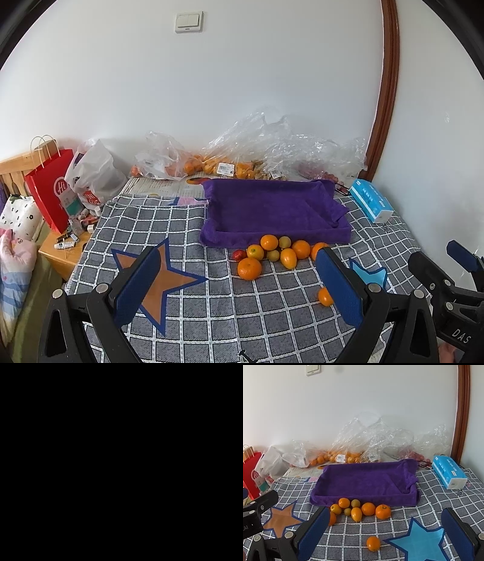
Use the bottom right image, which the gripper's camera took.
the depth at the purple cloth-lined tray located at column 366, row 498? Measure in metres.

0.374 m.

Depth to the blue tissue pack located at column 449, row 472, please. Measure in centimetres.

38.7 cm.

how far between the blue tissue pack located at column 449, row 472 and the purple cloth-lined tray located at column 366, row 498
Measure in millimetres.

299 mm.

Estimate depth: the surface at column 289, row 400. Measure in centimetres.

61.6 cm.

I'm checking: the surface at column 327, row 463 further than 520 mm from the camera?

Yes.

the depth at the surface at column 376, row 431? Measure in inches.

24.0 in.

